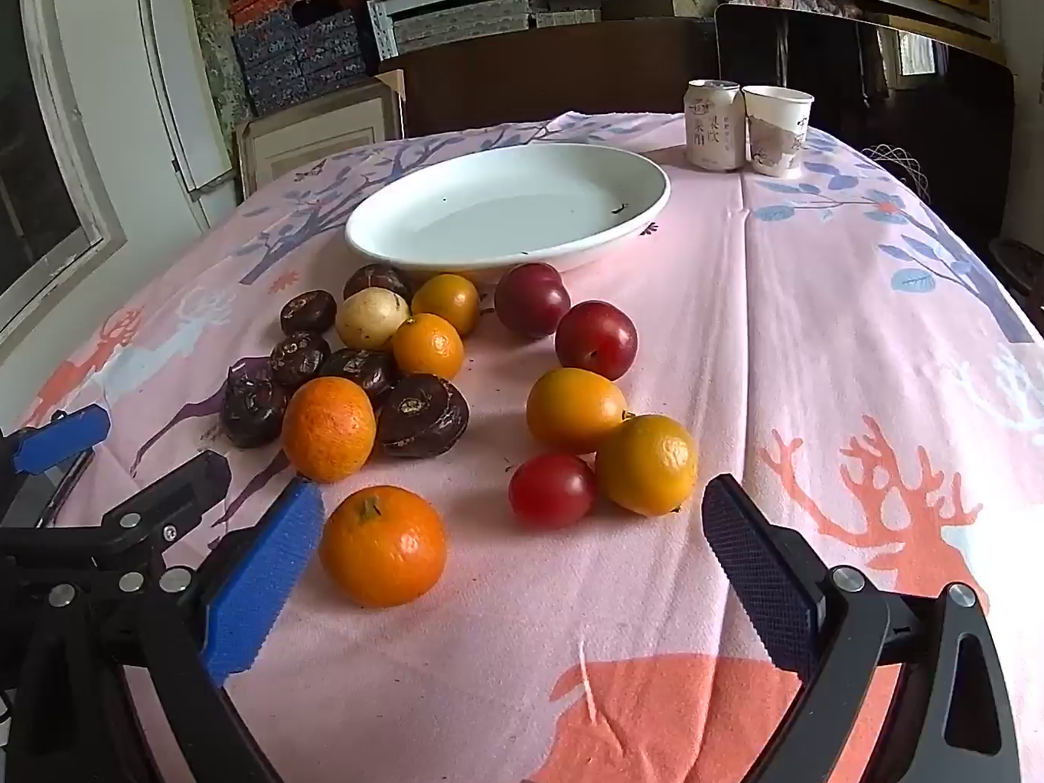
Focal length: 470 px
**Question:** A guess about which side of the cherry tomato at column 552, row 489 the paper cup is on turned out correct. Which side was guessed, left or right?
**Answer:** right

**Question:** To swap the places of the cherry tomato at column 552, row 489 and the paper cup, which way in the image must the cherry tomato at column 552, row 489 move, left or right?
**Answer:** right

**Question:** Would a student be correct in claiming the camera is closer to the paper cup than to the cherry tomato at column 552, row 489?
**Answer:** no

